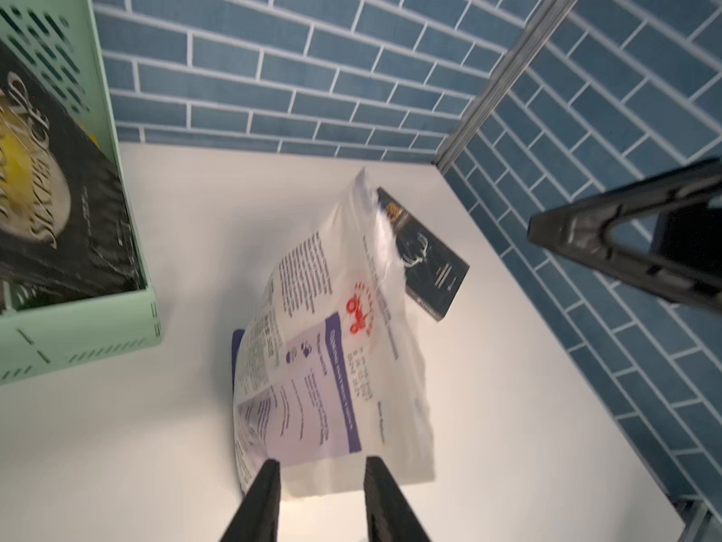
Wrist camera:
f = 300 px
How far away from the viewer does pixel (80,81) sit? 11.8 inches
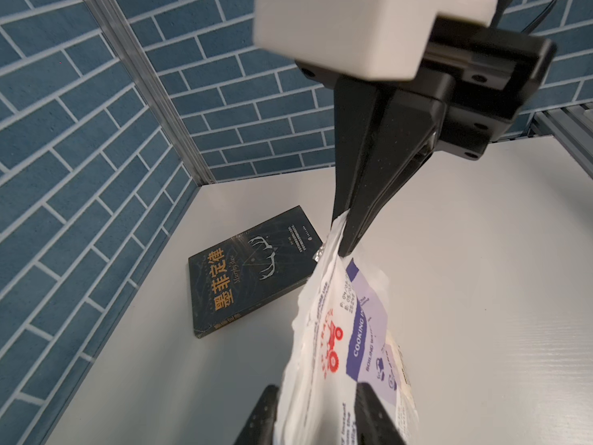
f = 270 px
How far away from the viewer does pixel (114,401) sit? 13.8 inches
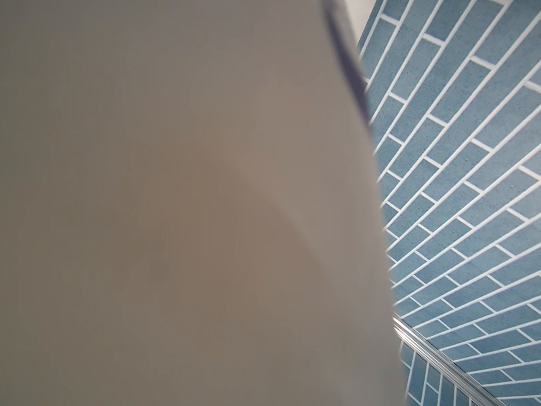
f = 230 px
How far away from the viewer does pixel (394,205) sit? 21.7 inches
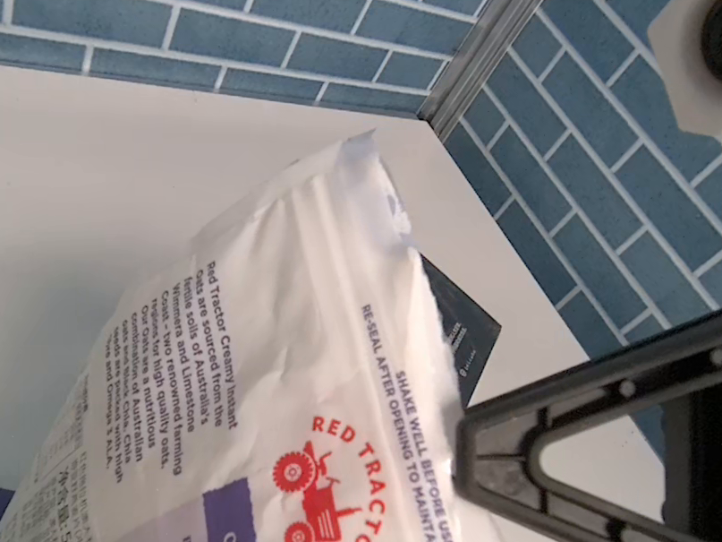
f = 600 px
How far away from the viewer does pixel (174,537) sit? 4.2 inches
